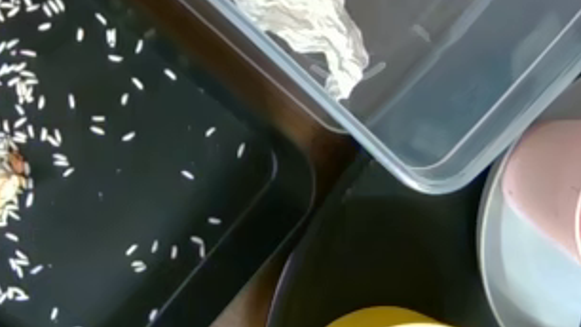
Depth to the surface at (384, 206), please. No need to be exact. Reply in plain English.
Relative to the camera, the surface at (384, 206) sits at a depth of 333 mm.
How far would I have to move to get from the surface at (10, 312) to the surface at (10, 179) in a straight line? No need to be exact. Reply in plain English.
The actual distance between the surface at (10, 312) and the surface at (10, 179) is close to 67 mm.
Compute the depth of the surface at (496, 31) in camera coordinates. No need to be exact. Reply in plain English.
The photo places the surface at (496, 31) at a depth of 288 mm.
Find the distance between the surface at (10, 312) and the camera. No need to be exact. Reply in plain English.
The surface at (10, 312) has a depth from the camera of 302 mm.
